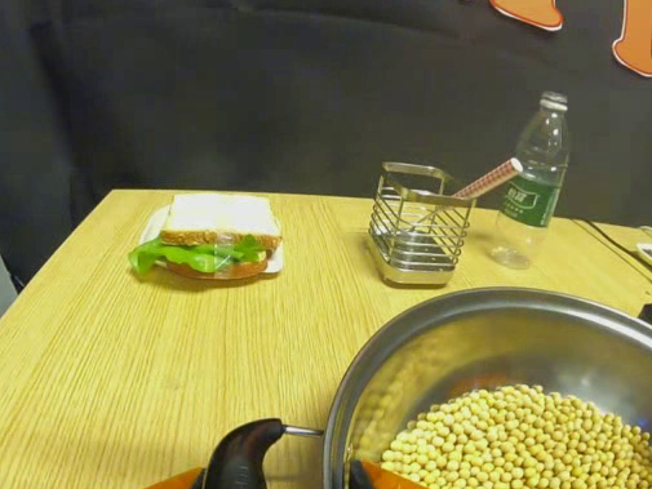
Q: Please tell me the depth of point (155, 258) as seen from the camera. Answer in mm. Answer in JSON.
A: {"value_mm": 320}
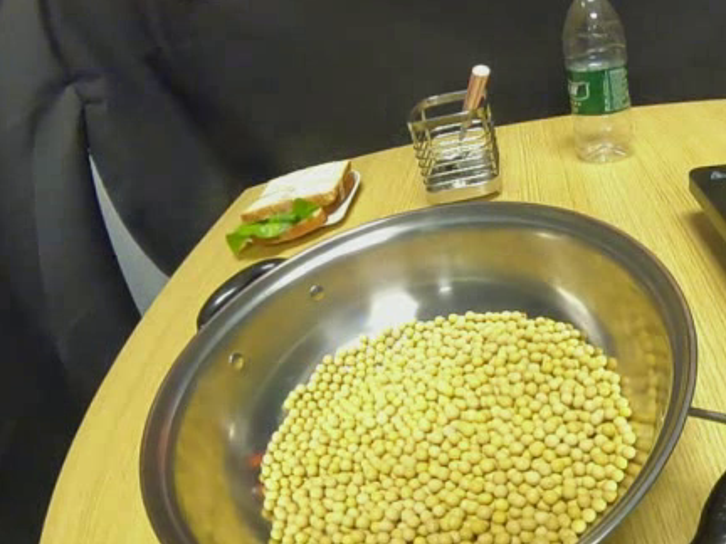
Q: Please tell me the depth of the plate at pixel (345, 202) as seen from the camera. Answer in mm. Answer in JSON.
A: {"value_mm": 615}
